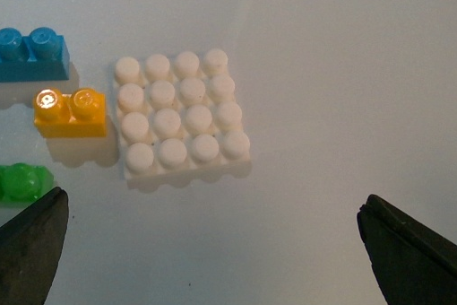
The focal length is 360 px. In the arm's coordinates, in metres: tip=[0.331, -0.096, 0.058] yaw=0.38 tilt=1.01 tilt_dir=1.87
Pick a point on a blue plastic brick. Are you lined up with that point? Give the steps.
Blue plastic brick: pixel (8, 56)
Spot straight below the gripper: (147, 277)
Offset right in the image ≈ -0.145 m
Offset up in the image ≈ 0.181 m
Image right, in the arm's axes = (cos(yaw), sin(yaw)) = (cos(0.38), sin(0.38)) = (0.929, 0.371)
Image up, in the arm's axes = (-sin(yaw), cos(yaw)) = (-0.371, 0.929)
Move = offset right × image right + offset up × image up = -0.145 × (0.929, 0.371) + 0.181 × (-0.371, 0.929) = (-0.202, 0.114) m
Target = tip + move = (0.331, -0.096) + (-0.202, 0.114) = (0.129, 0.018) m
Distance to move = √((-0.202)² + 0.114²) = 0.232 m
Lined up (within 0.02 m)? 0.232 ≥ 0.02, so no
